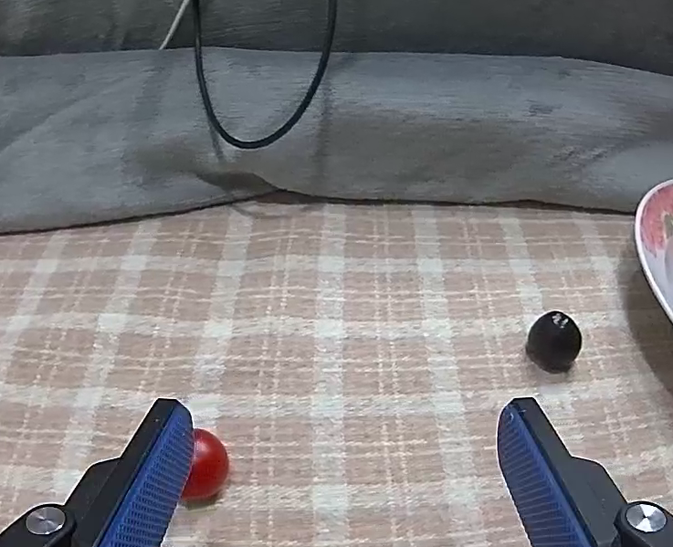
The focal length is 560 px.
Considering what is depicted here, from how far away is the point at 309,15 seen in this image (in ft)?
0.93

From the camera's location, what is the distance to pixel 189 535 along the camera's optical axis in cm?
17.8

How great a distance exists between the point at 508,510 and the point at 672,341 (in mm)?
134

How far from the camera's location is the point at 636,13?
0.926 ft

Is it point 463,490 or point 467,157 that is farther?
point 467,157

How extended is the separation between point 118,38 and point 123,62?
2.2cm

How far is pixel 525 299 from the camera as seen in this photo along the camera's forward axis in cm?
26.4

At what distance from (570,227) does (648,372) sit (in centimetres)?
10.2

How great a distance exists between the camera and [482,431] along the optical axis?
214 millimetres

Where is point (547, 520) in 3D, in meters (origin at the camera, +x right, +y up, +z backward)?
(0.033, -0.040, -0.079)

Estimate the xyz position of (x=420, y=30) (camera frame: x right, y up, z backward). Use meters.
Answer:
(0.047, 0.137, -0.294)

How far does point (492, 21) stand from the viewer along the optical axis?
290 mm

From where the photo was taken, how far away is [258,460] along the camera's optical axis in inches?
7.91

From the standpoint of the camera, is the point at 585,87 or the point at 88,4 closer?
the point at 88,4

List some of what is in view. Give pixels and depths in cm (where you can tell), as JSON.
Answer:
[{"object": "dark fruit", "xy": [554, 341], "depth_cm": 22.7}, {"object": "red cherry tomato", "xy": [205, 464]}]

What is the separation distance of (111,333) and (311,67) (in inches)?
6.44

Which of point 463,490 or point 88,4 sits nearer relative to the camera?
point 463,490

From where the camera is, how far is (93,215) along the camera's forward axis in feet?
0.91
